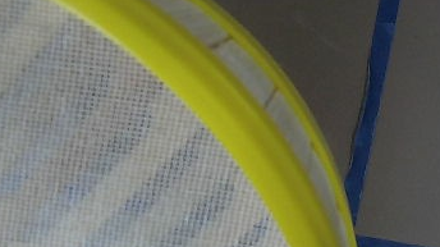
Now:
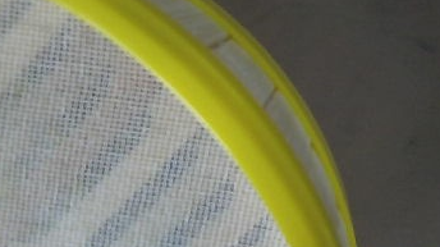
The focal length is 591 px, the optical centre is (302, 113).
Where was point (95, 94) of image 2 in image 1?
moved
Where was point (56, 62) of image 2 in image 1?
moved
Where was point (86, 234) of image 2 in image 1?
moved
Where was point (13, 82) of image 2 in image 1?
moved
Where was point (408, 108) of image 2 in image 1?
hidden
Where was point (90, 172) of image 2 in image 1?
moved
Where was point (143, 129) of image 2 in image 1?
moved
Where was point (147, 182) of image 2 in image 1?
moved
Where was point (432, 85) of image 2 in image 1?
hidden
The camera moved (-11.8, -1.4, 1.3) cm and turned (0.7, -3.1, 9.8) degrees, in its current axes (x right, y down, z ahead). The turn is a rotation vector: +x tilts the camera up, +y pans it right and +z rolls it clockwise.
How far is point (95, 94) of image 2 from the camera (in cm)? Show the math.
In image 1: it moved, so can't triangulate
Depth by eye ≈ 14.4 cm
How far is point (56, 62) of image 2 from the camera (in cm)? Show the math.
In image 1: it moved, so can't triangulate
Depth by eye ≈ 14.3 cm
